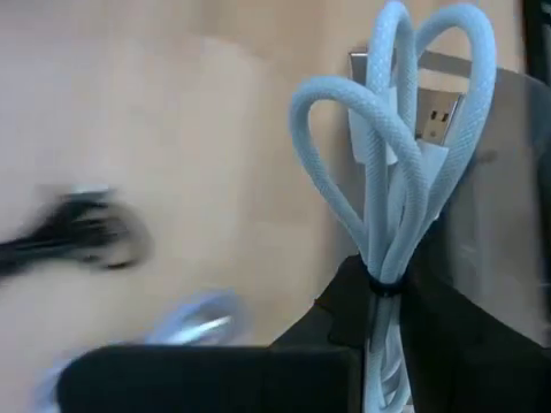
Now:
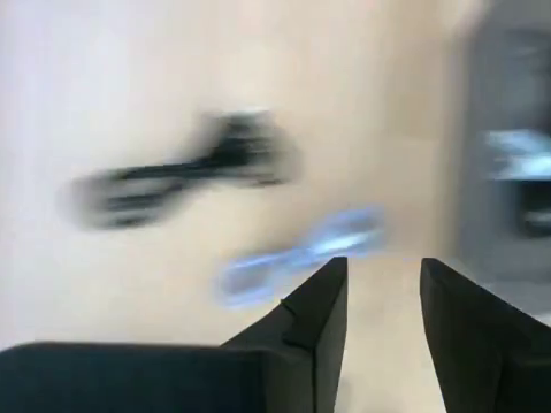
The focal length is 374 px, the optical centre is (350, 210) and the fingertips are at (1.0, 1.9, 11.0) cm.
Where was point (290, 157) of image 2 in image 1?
[139, 240]
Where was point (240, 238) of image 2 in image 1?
[68, 332]
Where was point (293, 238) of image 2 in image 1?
[136, 333]
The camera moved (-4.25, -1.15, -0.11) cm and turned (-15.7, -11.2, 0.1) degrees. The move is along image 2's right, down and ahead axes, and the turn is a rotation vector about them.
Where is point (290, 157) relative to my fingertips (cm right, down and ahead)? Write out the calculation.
In image 1: (139, 240)
Lens distortion: small
Without the rotation = (139, 240) rotated by (15.7, 11.2, -0.1) degrees = (225, 138)
Parallax in x = 225 − 290 = -65 px
Pixels from centre = 225 − 350 = -125 px
Depth = (focal length × move right − pixels from centre × move ahead) ÷ parallax = (374 × (-4.25) − (-125) × (-0.11)) ÷ (-65) = (-1589.5 − 13.75) ÷ (-65) = -1603.25 ÷ (-65) = 24.7 cm
Right of the camera = (x − centre x) × depth ÷ focal length = (290 − 350) × 24.7 ÷ 374 = -4.0 cm
Down from the camera = (y − centre y) × depth ÷ focal length = (157 − 210) × 24.7 ÷ 374 = -3.5 cm
Offset = (right, down, depth) − fingertips = (-4.0, -3.5, 24.7) − (1.0, 1.9, 11.0) = (-5.0, -5.4, 13.7) cm
If I closed now, would that point be between the fingertips? no
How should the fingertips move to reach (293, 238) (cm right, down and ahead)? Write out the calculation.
In image 1: (136, 333)
Lens distortion: small
Without the rotation = (136, 333) rotated by (15.7, 11.2, -0.1) degrees = (232, 221)
Parallax in x = 232 − 293 = -61 px
Pixels from centre = 232 − 350 = -118 px
Depth = (focal length × move right − pixels from centre × move ahead) ÷ parallax = (374 × (-4.25) − (-118) × (-0.11)) ÷ (-61) = (-1589.5 − 12.98) ÷ (-61) = -1602.48 ÷ (-61) = 26.3 cm
Right of the camera = (x − centre x) × depth ÷ focal length = (293 − 350) × 26.3 ÷ 374 = -4.0 cm
Down from the camera = (y − centre y) × depth ÷ focal length = (238 − 210) × 26.3 ÷ 374 = 2.0 cm
Offset = (right, down, depth) − fingertips = (-4.0, 2.0, 26.3) − (1.0, 1.9, 11.0) = (-5.0, 0.1, 15.3) cm
If I closed now, would that point be between the fingertips? no
